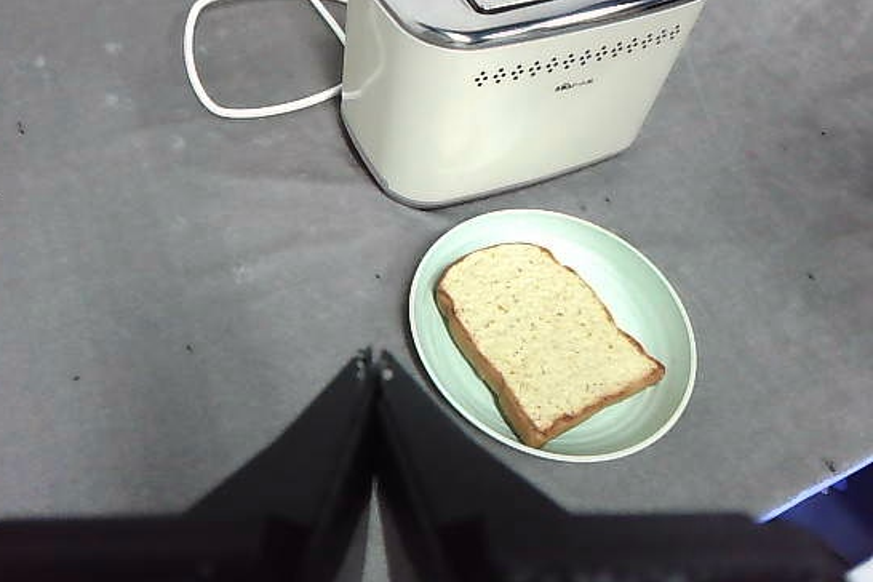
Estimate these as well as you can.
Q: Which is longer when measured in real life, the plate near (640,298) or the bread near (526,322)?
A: plate
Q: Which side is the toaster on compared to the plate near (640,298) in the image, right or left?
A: left
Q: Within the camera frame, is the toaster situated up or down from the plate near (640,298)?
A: up
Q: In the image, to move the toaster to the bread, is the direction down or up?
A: down
